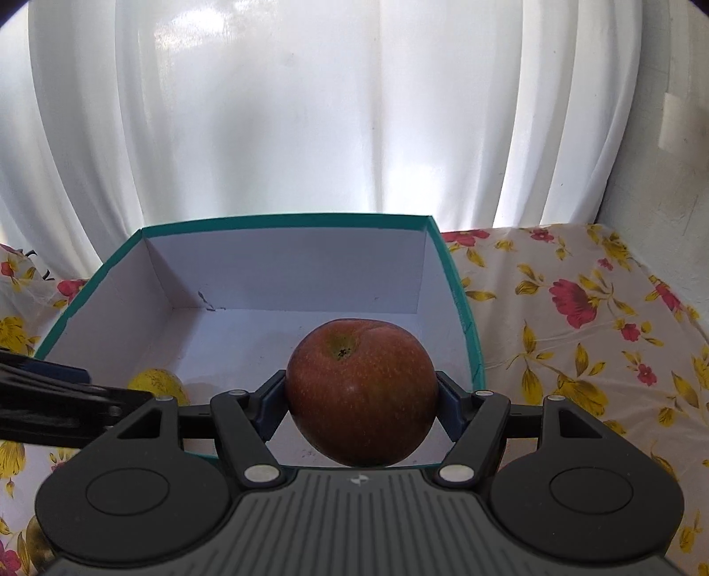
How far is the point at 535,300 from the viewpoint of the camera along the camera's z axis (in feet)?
1.107

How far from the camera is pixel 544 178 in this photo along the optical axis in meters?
0.412

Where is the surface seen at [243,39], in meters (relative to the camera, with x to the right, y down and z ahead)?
(-0.122, -0.273, 0.252)

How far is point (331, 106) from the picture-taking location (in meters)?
0.326

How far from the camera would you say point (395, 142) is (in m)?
0.365

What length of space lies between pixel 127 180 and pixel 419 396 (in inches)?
16.82

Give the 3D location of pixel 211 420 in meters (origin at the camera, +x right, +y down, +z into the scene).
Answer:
(-0.040, 0.033, 0.079)

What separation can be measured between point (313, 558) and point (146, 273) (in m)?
0.338

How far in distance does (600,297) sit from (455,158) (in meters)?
0.257

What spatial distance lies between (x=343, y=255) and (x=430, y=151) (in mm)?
197

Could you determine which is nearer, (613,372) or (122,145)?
(613,372)

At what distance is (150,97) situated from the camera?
0.261m

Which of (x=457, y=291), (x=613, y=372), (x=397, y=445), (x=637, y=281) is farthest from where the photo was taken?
(x=637, y=281)

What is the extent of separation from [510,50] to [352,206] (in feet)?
0.956

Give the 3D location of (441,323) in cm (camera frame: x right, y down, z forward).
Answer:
(5.8, 1.8, 22.9)

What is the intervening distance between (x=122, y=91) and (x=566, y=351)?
54.3 cm

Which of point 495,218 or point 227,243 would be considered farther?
point 495,218

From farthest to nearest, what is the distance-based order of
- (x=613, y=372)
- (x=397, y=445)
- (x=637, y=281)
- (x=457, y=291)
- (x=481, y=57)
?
(x=637, y=281)
(x=481, y=57)
(x=613, y=372)
(x=457, y=291)
(x=397, y=445)

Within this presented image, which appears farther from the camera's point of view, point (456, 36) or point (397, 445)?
point (456, 36)

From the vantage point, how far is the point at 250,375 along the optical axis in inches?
10.77

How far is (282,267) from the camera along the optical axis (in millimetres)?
300

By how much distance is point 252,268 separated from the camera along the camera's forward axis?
0.302 m

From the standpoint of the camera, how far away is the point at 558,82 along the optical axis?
29.9 centimetres
